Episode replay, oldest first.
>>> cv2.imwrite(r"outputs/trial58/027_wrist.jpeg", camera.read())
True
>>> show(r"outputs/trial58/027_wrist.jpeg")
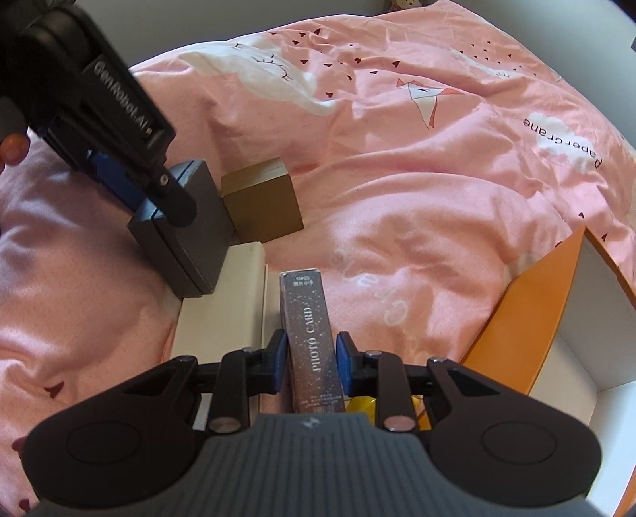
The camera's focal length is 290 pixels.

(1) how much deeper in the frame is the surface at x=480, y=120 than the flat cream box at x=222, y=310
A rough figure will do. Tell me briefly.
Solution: Approximately 14 centimeters.
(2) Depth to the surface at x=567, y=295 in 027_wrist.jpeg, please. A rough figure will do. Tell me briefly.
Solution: Around 14 centimeters.
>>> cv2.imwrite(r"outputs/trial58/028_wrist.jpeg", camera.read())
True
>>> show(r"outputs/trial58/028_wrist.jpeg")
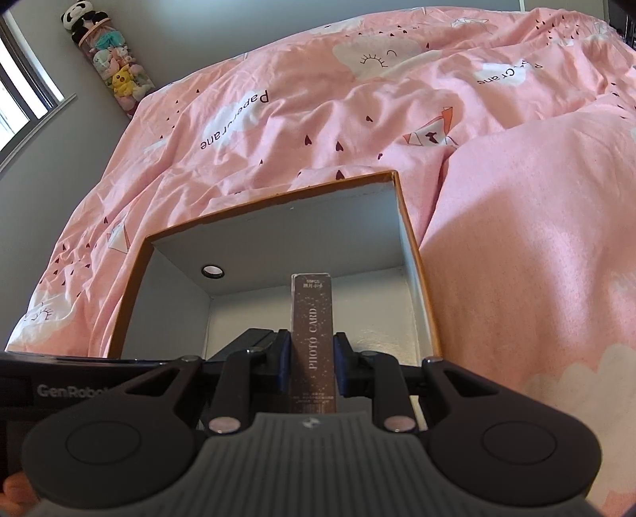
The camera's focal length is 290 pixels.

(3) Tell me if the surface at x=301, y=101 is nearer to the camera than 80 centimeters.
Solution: Yes.
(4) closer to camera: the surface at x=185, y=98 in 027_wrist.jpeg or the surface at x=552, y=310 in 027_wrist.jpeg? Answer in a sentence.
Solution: It's the surface at x=552, y=310 in 027_wrist.jpeg.
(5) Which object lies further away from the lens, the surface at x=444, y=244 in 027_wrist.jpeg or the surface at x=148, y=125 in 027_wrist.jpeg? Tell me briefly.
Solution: The surface at x=444, y=244 in 027_wrist.jpeg.
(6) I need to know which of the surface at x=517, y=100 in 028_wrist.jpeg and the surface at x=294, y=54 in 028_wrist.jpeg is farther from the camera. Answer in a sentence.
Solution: The surface at x=294, y=54 in 028_wrist.jpeg sits farther back.
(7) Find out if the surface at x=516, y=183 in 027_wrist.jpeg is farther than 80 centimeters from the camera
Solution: No.
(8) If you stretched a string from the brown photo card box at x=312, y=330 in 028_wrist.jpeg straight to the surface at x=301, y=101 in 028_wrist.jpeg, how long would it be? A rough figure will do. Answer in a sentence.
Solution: My estimate is 42 centimeters.
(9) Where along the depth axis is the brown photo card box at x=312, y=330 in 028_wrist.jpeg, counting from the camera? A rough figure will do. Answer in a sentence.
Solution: I'd say 14 centimeters.
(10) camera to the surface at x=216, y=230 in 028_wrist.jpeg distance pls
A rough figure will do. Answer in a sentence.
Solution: I'd say 23 centimeters.
